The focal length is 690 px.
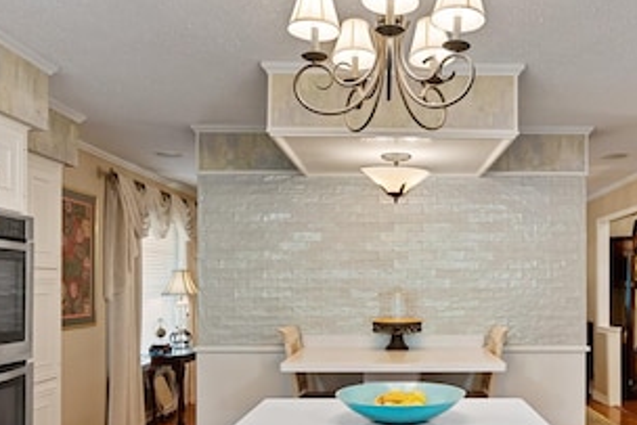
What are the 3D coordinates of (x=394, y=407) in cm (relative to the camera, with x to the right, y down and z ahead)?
(22, 55, 187)

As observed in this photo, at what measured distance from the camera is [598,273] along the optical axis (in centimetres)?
775

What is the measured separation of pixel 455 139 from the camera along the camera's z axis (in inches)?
142

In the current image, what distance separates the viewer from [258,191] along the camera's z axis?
5070 mm

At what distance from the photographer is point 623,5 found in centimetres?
275

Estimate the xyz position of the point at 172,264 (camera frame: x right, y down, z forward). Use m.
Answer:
(-1.56, 0.60, 7.76)

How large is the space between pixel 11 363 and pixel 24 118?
1177 mm

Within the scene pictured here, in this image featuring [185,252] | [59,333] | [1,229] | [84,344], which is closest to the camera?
[1,229]

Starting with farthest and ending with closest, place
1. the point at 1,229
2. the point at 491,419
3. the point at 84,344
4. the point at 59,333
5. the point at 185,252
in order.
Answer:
the point at 185,252 → the point at 84,344 → the point at 59,333 → the point at 1,229 → the point at 491,419

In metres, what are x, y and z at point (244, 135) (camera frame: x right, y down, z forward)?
(-0.50, -0.53, 5.09)

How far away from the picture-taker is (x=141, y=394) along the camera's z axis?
6.32m

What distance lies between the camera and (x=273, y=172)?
506 cm

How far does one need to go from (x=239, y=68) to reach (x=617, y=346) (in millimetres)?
5463

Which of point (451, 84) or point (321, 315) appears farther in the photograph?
point (321, 315)

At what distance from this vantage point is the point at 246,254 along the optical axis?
5032 mm

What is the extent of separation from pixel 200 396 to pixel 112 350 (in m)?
1.46

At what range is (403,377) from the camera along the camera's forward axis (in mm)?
3916

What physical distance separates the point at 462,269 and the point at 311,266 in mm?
1092

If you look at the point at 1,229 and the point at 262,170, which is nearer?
the point at 1,229

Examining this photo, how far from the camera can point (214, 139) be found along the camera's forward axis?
16.8ft

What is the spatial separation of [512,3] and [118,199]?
432 cm

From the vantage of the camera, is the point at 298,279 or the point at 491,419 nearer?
the point at 491,419

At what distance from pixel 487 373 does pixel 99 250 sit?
11.4ft
